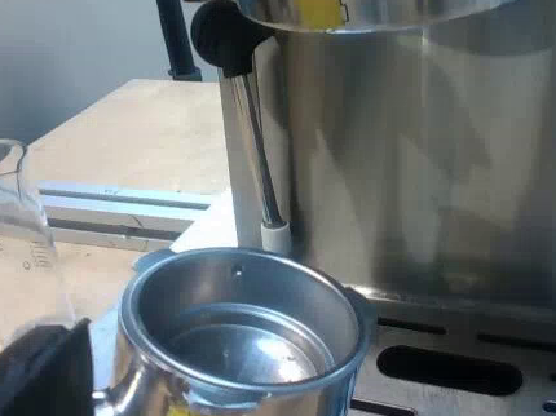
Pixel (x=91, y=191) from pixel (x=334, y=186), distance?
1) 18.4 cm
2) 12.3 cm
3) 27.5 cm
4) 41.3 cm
3
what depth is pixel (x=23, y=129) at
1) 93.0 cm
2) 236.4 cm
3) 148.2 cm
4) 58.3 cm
3
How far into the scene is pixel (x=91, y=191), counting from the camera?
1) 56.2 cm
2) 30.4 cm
1
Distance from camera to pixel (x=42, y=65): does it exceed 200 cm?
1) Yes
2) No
2
